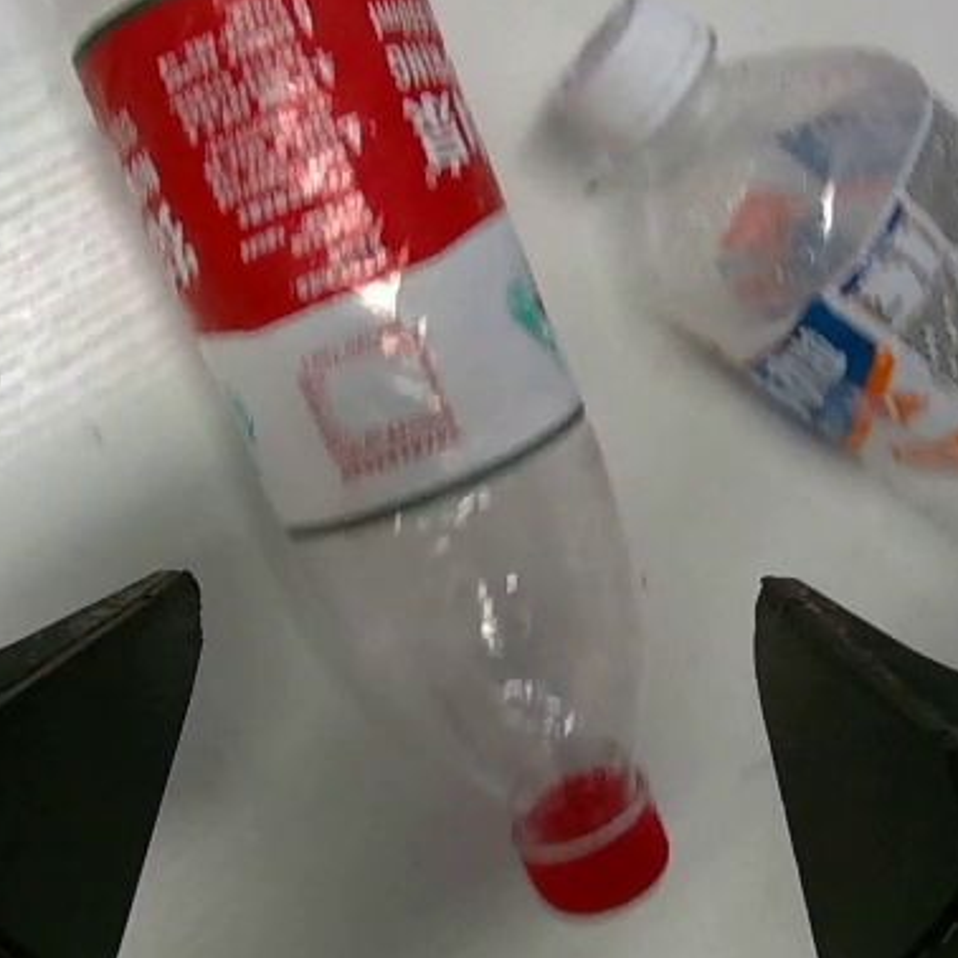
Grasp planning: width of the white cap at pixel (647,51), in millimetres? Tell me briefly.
Side to side, the width of the white cap at pixel (647,51) is about 31 mm.
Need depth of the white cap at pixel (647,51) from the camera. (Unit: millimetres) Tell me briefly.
Along the camera's viewing axis, the white cap at pixel (647,51) is 195 mm out.
